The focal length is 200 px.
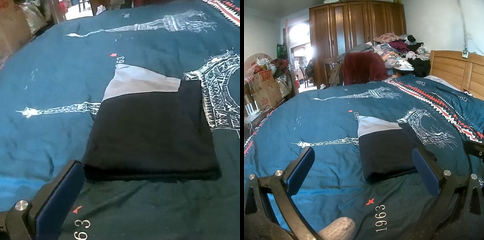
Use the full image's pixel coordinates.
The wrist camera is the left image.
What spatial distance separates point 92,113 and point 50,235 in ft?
1.530

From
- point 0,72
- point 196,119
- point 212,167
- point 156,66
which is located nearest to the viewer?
point 212,167

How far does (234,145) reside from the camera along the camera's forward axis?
1.137 ft

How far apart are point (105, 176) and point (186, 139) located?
173 millimetres

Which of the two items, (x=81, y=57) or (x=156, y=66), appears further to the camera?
(x=81, y=57)

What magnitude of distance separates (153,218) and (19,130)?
18.17 inches

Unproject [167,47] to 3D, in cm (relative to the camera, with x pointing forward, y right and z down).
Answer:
(67.8, 16.6, -26.3)

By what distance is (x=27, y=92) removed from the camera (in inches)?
27.51

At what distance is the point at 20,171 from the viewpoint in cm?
44.4

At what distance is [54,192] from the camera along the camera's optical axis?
0.287ft

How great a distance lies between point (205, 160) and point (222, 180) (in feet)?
0.163

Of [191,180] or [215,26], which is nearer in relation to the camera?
[191,180]

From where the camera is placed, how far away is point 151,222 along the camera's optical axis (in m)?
0.297

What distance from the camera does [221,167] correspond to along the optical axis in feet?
1.078

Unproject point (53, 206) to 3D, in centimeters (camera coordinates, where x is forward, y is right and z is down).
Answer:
(8.3, -3.3, 4.0)

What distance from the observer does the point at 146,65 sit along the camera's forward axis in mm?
626

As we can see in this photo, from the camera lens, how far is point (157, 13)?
1.025 meters
